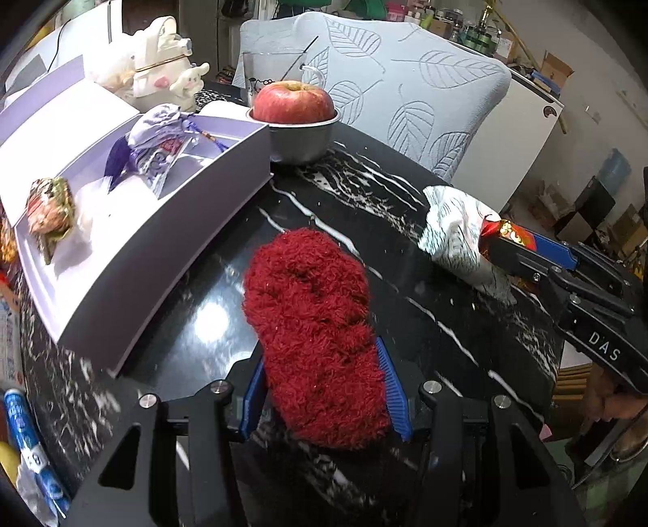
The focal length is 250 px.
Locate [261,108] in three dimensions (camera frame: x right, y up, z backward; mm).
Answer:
(-56, 151, -185)

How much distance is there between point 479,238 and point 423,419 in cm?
12.0

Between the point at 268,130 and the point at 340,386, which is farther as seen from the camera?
the point at 268,130

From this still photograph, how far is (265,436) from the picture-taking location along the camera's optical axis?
11.1 centimetres

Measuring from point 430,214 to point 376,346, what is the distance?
0.120 m

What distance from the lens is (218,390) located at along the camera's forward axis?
7.3 cm

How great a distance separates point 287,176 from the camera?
230mm

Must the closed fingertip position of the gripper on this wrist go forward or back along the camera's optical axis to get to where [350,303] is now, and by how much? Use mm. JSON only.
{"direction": "back", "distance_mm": 26}

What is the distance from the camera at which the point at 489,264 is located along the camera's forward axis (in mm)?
151

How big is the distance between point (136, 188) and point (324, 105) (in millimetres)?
210

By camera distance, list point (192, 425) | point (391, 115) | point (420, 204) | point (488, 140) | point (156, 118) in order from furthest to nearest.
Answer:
point (488, 140), point (391, 115), point (420, 204), point (156, 118), point (192, 425)

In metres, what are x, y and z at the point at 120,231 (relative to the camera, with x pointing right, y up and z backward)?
(-0.184, 0.039, -0.169)

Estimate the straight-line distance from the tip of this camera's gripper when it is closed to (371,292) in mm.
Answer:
55

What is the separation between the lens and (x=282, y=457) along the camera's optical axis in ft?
0.346

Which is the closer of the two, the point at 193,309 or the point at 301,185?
the point at 193,309

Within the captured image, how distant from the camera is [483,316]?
16.7 cm

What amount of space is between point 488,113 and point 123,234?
0.502 meters

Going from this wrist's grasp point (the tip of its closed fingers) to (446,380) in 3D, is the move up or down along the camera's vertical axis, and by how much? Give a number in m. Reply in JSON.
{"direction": "down", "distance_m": 0.034}

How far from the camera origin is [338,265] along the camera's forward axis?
0.110m

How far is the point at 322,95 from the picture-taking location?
0.621ft

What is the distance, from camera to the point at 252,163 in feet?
0.609

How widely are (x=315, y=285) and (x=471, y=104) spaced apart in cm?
39.4

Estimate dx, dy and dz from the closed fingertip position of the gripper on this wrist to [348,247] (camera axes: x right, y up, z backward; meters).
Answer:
(0.019, 0.055, -0.057)

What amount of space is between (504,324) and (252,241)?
8.46 inches

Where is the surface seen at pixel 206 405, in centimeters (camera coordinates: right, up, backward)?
(-3.7, -4.1, -6.4)

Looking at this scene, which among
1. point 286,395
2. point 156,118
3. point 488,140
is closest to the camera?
point 286,395

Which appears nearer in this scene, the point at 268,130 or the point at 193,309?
the point at 193,309
